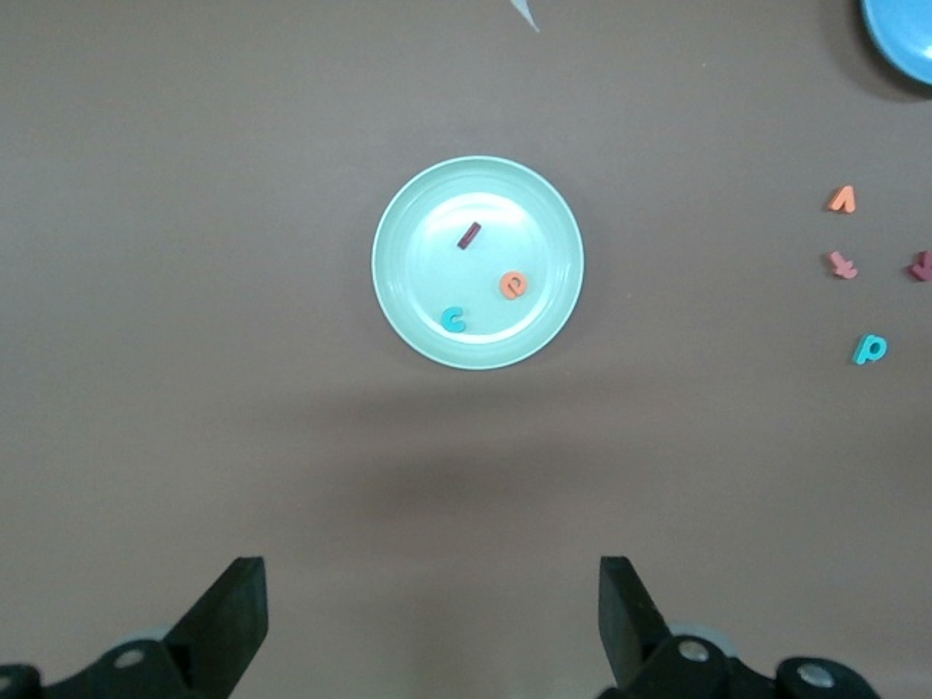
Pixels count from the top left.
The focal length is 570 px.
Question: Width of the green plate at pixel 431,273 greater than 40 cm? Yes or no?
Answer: No

